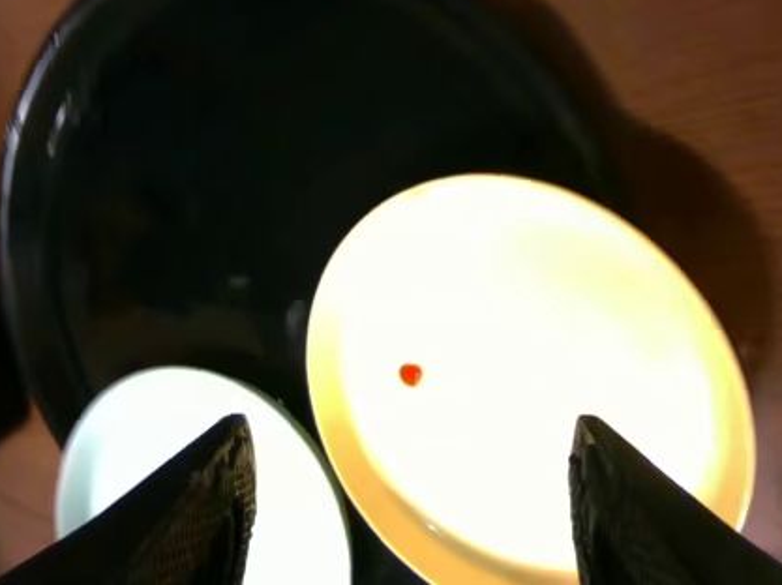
If this photo were mirrored left to right, would the part of the yellow plate at column 533, row 368 end up on the right half? no
Would turning the camera right swing it away from or toward the yellow plate at column 533, row 368? toward
